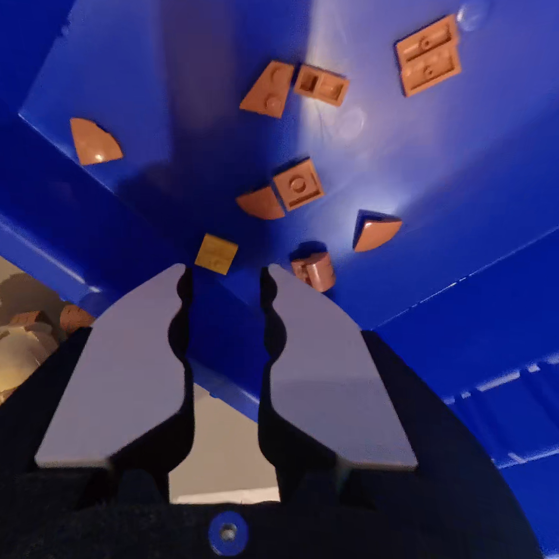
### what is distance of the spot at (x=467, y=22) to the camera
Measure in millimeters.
Approx. 120 mm.

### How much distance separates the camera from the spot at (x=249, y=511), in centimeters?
Approx. 5.0 cm.

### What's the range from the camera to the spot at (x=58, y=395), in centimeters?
Approx. 6.7 cm.

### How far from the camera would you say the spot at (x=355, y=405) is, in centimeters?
Approx. 7.6 cm.

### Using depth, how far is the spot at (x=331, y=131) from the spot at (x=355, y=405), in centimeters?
Approx. 10.0 cm.

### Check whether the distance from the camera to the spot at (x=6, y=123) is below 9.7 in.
Yes.

